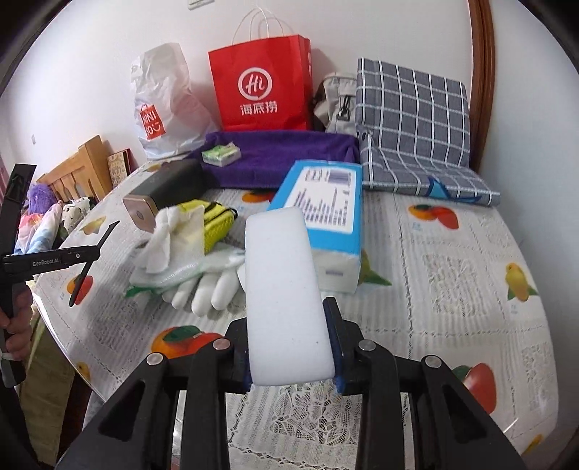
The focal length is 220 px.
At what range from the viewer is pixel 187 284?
0.196 m

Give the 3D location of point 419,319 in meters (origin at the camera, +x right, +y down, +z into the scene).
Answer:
(0.115, 0.067, 0.173)

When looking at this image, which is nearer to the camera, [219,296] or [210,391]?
[210,391]

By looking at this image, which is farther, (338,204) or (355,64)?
(355,64)

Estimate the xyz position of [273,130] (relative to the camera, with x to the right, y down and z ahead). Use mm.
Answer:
(-52, -284, 494)

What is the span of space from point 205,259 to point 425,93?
0.510m

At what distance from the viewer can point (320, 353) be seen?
0.070 metres

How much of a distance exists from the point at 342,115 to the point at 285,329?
0.496 meters

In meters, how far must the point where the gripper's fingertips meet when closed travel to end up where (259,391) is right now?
0.081

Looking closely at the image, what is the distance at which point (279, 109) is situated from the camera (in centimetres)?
45.4

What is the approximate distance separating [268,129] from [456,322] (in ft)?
1.761

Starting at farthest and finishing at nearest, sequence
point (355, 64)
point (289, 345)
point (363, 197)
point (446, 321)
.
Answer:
point (355, 64)
point (363, 197)
point (446, 321)
point (289, 345)

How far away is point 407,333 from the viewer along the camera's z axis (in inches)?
6.52

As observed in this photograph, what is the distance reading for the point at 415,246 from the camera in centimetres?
23.6

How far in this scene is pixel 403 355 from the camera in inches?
5.99

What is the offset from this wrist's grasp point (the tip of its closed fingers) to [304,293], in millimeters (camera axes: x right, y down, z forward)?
(3, -18, -44)

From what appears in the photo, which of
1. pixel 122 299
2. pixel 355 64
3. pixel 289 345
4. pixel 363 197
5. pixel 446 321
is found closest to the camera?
pixel 289 345

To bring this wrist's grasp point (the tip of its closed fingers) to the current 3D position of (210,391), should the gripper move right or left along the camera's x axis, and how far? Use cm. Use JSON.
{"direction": "left", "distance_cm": 2.5}

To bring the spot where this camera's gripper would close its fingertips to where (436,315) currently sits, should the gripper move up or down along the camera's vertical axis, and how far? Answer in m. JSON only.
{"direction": "down", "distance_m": 0.029}

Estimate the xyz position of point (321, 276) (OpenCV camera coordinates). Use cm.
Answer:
(2.4, 2.6, 18.9)

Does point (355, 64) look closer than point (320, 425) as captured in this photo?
No

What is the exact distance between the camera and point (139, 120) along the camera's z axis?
447 millimetres

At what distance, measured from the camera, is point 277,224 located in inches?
4.18

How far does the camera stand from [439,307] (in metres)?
0.178

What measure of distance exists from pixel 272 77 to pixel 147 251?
45.0 centimetres

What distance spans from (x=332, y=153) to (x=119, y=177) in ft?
3.097

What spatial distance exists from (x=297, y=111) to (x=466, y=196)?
401 millimetres
